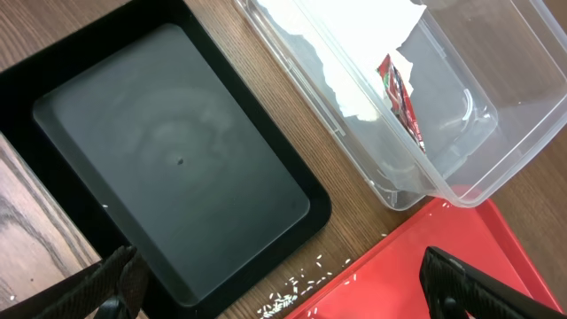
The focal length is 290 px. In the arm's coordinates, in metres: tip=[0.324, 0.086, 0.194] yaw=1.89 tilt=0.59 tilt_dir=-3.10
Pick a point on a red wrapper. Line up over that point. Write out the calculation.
Red wrapper: at (402, 107)
Spot straight below the gripper: (247, 213)
Offset right in the picture ≈ 0.140 m
Offset up in the picture ≈ 0.103 m
Picture right, in the arm's axes = (cos(yaw), sin(yaw)) = (cos(1.89), sin(1.89)) = (-0.314, 0.949)
Picture up, in the arm's axes = (-sin(yaw), cos(yaw)) = (-0.949, -0.314)
Move = offset right × picture right + offset up × picture up = 0.140 × (-0.314, 0.949) + 0.103 × (-0.949, -0.314) = (-0.142, 0.101) m
Goal = tip + move = (0.324, 0.086) + (-0.142, 0.101) = (0.182, 0.187) m
Distance to move = √((-0.142)² + 0.101²) = 0.174 m
Lined up already (within 0.02 m)? 0.174 ≥ 0.02, so no
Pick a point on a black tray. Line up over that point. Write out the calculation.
Black tray: at (136, 162)
Spot straight below the gripper: (247, 213)
Offset right in the picture ≈ -0.110 m
Offset up in the picture ≈ 0.051 m
Picture right, in the arm's axes = (cos(yaw), sin(yaw)) = (cos(1.89), sin(1.89)) = (-0.314, 0.949)
Picture up, in the arm's axes = (-sin(yaw), cos(yaw)) = (-0.949, -0.314)
Move = offset right × picture right + offset up × picture up = -0.110 × (-0.314, 0.949) + 0.051 × (-0.949, -0.314) = (-0.014, -0.120) m
Goal = tip + move = (0.324, 0.086) + (-0.014, -0.120) = (0.310, -0.034) m
Distance to move = √((-0.014)² + (-0.120)²) = 0.121 m
Lined up already (within 0.02 m)? 0.121 ≥ 0.02, so no
